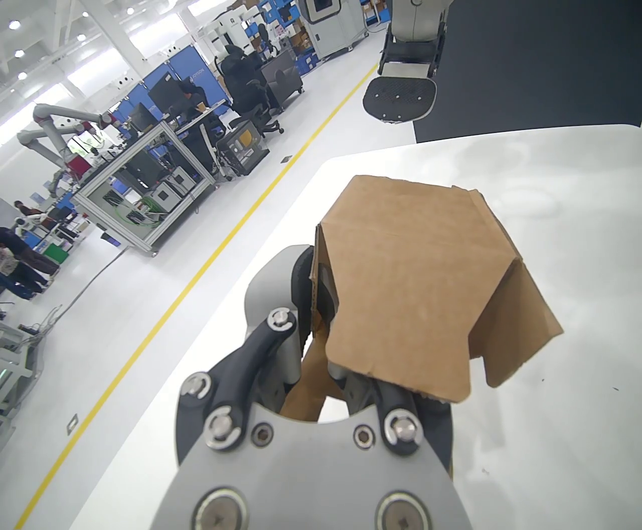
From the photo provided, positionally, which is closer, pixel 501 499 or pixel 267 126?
pixel 501 499

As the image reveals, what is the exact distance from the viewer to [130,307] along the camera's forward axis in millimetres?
2159

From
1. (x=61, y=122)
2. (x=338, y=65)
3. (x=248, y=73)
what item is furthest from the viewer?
(x=338, y=65)

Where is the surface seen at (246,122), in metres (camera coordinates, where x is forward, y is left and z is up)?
(2.770, 0.784, 1.715)

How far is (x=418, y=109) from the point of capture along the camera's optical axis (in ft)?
0.647

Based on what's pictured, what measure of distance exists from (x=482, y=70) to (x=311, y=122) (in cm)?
254.5

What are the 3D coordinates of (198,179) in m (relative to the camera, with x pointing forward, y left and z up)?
(2.954, 1.430, 1.098)

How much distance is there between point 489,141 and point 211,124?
313.6 centimetres

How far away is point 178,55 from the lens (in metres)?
4.312

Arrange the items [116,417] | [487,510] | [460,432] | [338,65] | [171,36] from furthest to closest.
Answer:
1. [171,36]
2. [338,65]
3. [116,417]
4. [460,432]
5. [487,510]

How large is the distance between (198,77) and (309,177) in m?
4.471

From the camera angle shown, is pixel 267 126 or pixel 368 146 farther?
pixel 267 126

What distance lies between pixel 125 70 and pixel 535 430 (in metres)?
7.407

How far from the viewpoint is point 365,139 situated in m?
2.034

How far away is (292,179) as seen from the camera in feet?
7.184

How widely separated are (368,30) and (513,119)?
228.48 inches

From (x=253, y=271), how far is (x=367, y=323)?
453mm

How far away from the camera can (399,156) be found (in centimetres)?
50.6

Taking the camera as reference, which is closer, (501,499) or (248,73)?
(501,499)

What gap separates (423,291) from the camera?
0.078m

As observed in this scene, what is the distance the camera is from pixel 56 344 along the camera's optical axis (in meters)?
2.504

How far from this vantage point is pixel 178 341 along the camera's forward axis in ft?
5.080

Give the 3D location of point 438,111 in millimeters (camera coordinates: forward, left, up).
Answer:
(912, -497, 617)
